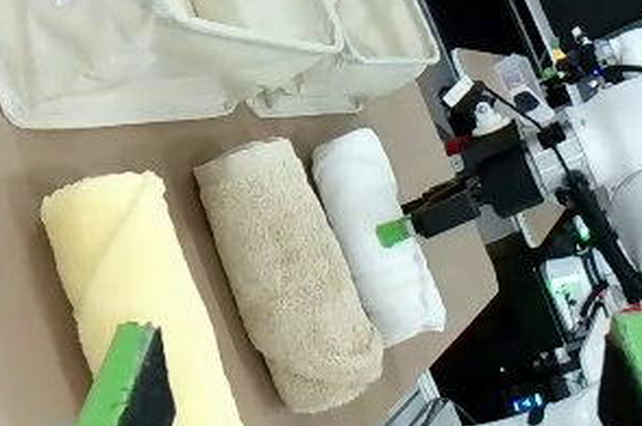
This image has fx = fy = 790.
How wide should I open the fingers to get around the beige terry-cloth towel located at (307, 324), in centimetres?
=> 8.7 cm
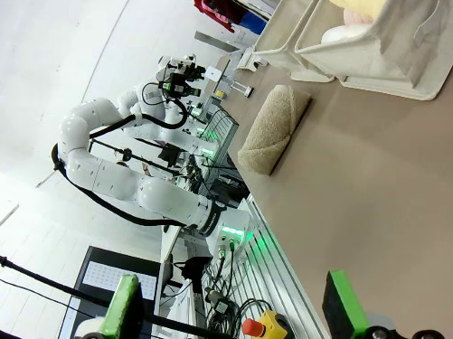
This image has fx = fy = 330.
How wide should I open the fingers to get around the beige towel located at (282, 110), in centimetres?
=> 8.7 cm
